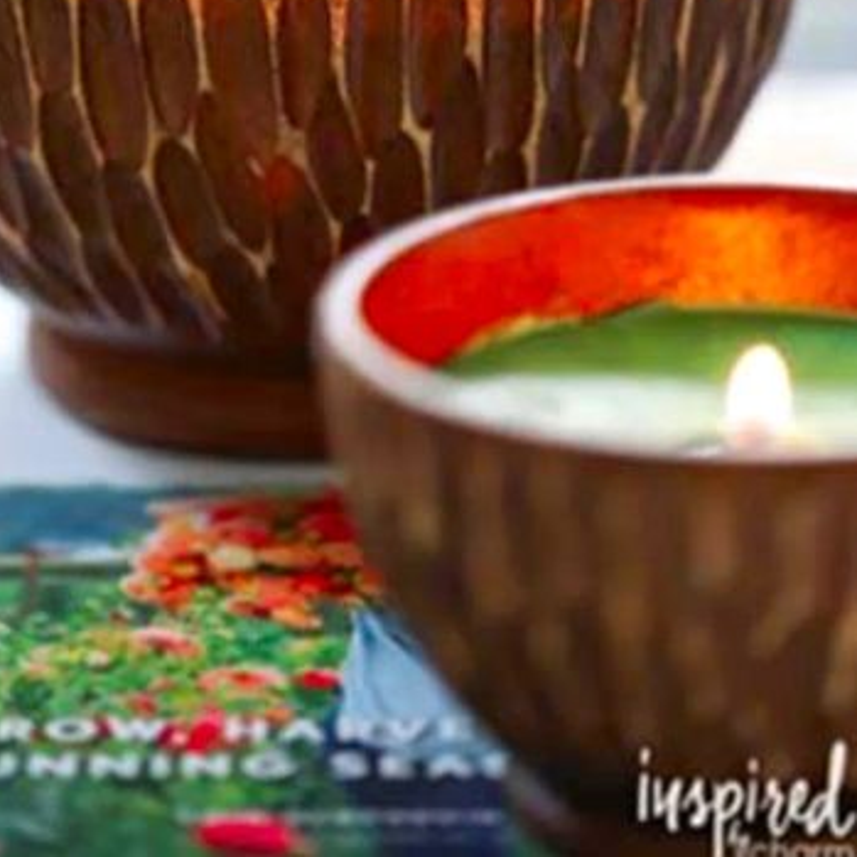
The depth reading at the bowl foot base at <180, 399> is 83.5 centimeters.
